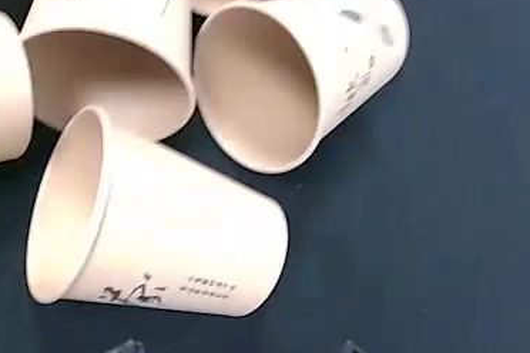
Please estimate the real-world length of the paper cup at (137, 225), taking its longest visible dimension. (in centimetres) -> 9.8 cm
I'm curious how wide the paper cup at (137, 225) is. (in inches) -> 2.2 in
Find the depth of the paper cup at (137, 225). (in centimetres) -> 20.8 cm
